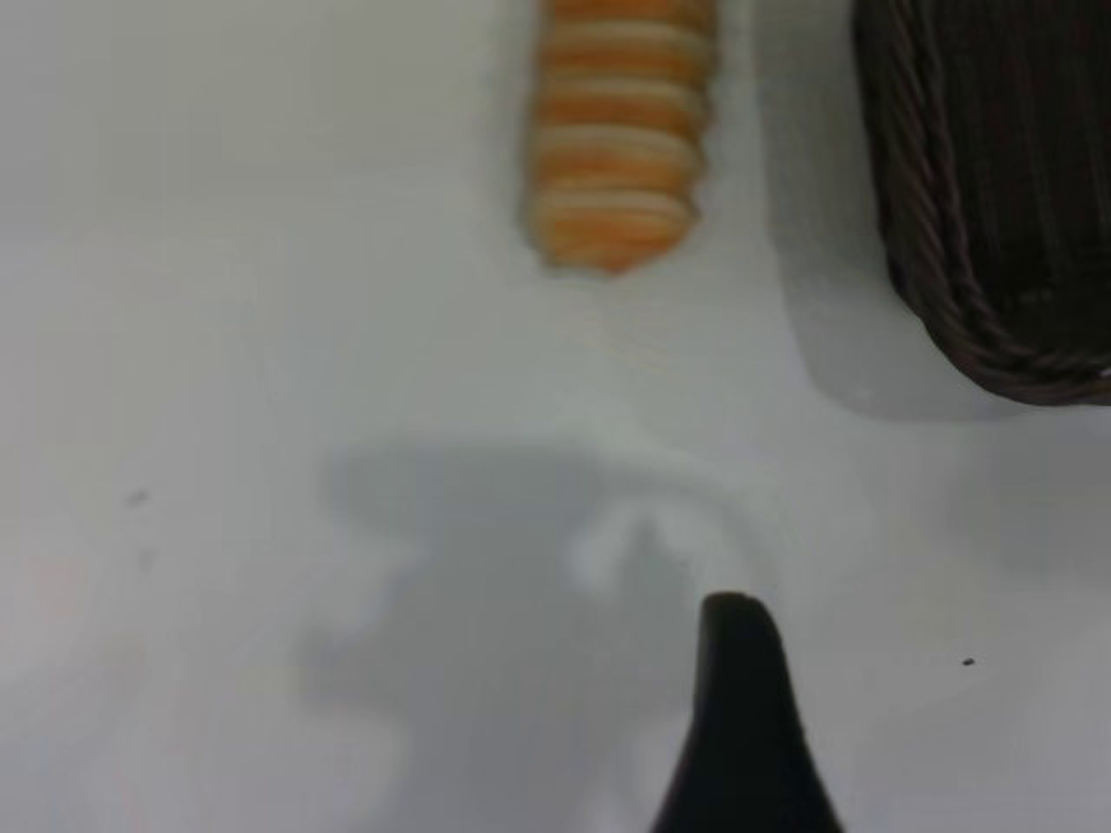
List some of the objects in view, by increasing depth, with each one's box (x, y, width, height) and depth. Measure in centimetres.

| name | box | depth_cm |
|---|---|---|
| orange striped bread | [529, 0, 188, 272] | 35.6 |
| brown wicker basket | [854, 0, 257, 406] | 39.3 |

